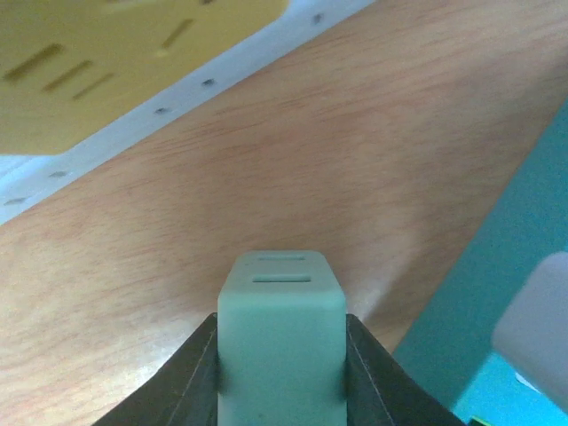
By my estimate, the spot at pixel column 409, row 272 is 0.107 metres from the camera.
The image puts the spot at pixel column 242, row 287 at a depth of 0.075 metres.
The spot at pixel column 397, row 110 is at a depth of 0.100 metres.
